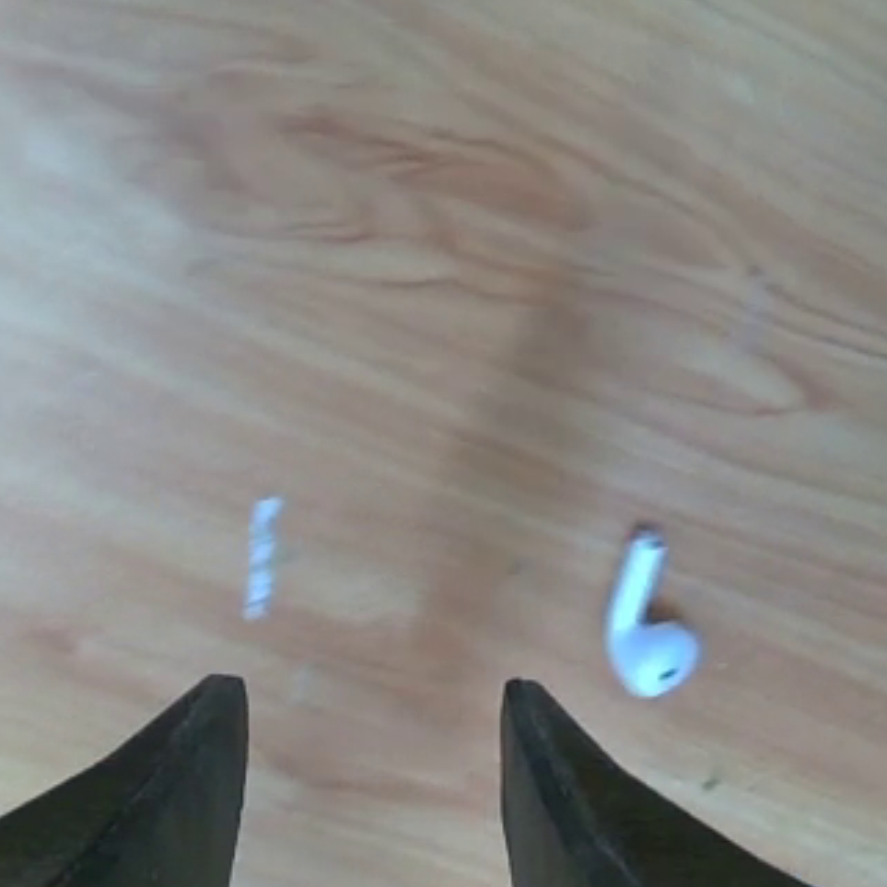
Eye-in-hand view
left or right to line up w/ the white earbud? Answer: right
